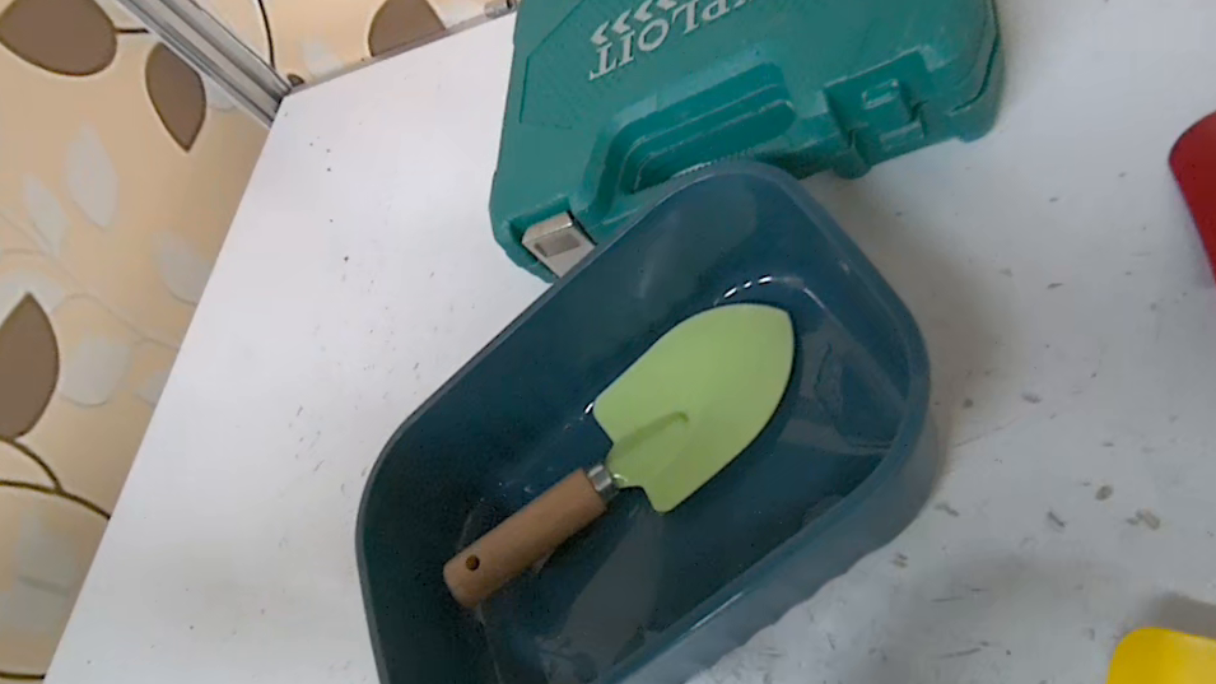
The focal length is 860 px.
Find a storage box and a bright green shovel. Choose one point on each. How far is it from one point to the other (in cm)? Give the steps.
Storage box: at (772, 23), depth: about 37.4 cm
Bright green shovel: at (688, 405), depth: about 38.0 cm
Gap across the image: about 15.9 cm
Depth gap = 38.0 - 37.4 = 0.6 cm
Total distance = sqrt(gap across the image^2 + depth gap^2) = sqrt(15.9^2 + 0.6^2) = 15.9 cm
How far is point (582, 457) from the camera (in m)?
0.416
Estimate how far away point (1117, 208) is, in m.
0.314
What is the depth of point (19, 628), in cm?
71.7
